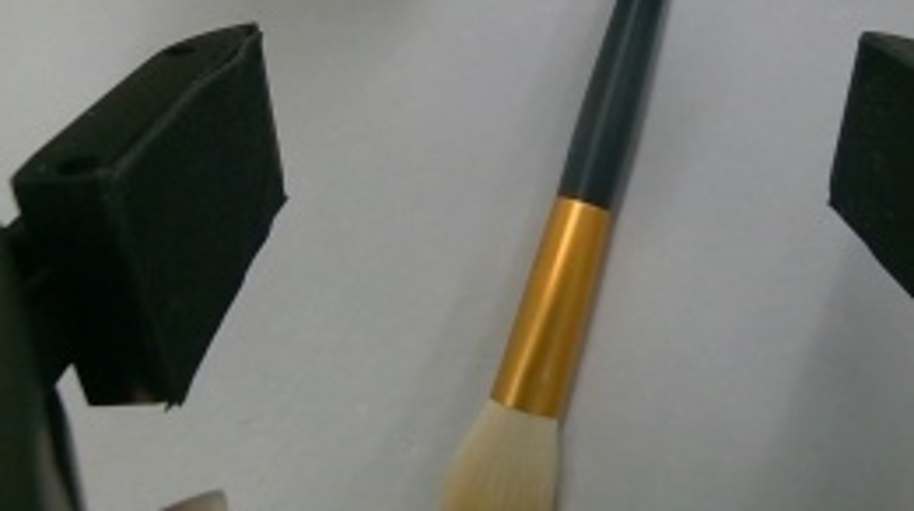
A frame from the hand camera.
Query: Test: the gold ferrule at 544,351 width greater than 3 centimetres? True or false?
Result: false
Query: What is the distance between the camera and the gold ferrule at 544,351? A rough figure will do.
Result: 16 centimetres
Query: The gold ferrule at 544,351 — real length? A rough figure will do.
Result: 5 centimetres
